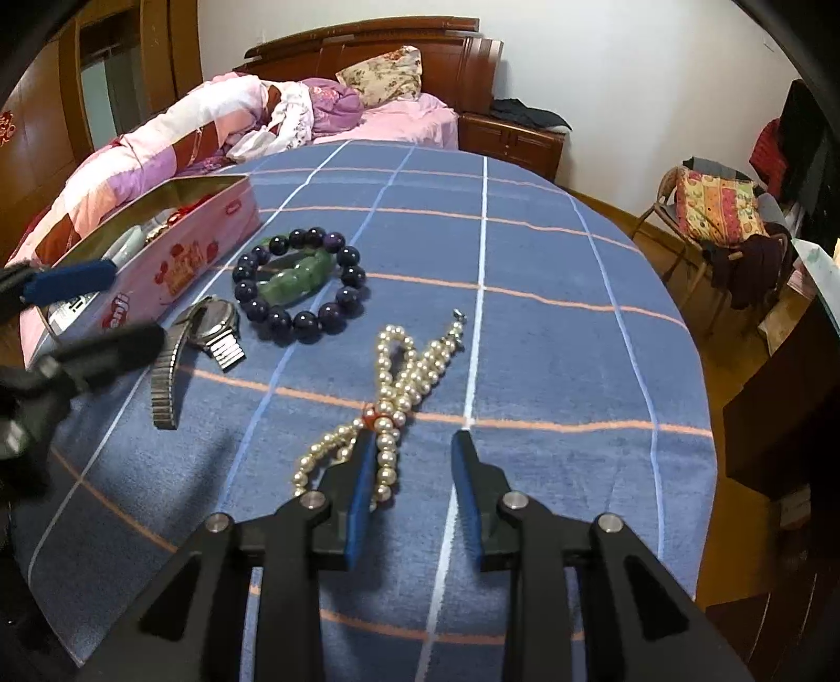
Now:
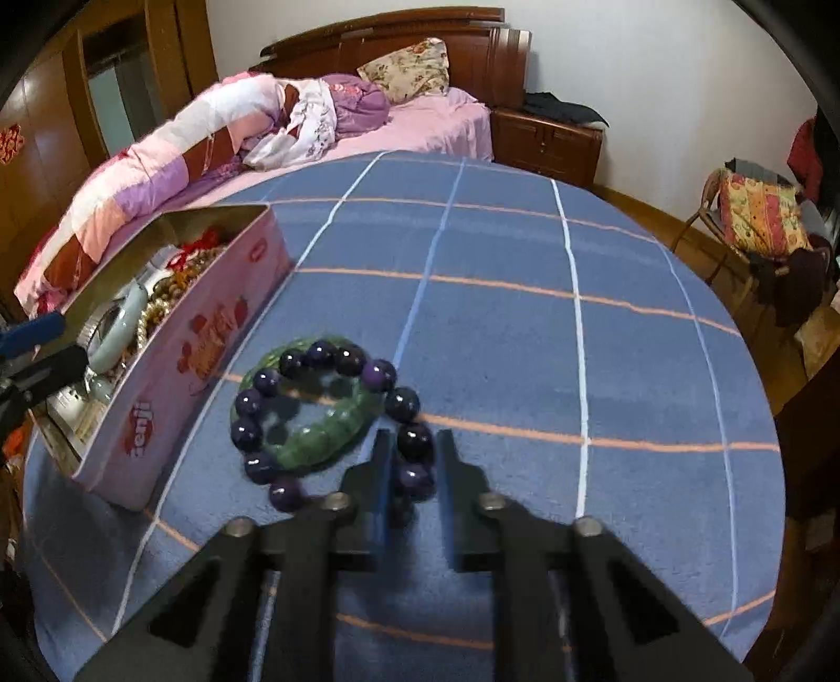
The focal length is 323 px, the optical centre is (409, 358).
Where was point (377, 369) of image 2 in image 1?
[333, 236]
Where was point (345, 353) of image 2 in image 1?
[313, 231]
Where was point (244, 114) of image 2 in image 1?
[230, 111]
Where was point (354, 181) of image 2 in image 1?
[324, 160]
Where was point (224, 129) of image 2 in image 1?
[212, 124]
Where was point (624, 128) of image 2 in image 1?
[589, 134]
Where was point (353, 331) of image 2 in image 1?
hidden
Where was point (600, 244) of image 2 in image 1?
[513, 193]
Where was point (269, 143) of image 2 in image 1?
[251, 139]
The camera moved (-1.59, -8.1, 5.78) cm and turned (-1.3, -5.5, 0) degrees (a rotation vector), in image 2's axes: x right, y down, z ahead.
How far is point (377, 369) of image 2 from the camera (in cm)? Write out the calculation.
Match in image 1: (333, 236)
Lens distortion: too large to triangulate
Estimated depth ≈ 12.4 cm
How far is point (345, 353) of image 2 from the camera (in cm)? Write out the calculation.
Match in image 1: (313, 231)
Lens distortion: too large to triangulate
Estimated depth ≈ 13.0 cm
